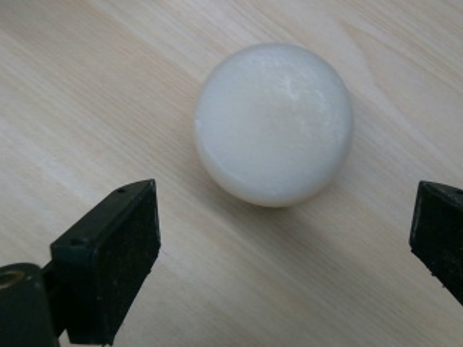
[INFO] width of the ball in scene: 61 millimetres
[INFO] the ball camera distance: 121 millimetres
